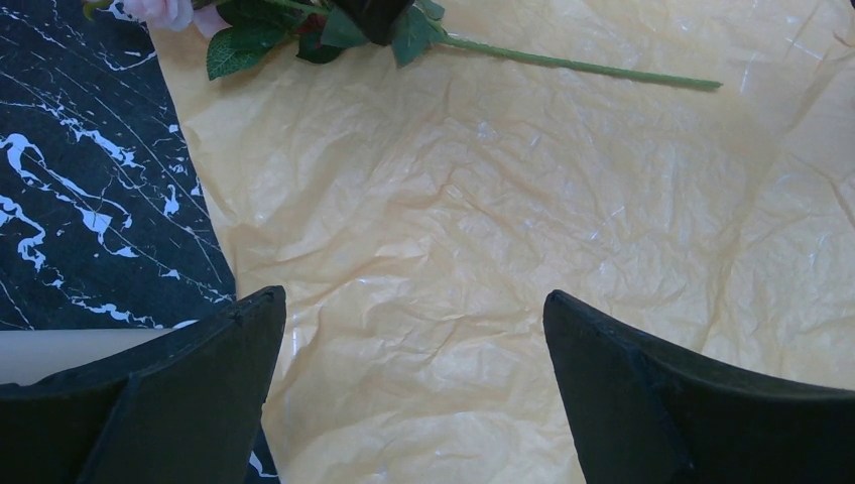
The distance separating the green leaf at x=343, y=35 from the fingertips is 23.6 centimeters.
The distance separating the dusty-pink rose at x=209, y=22 from the fingertips is 26.0 centimeters.
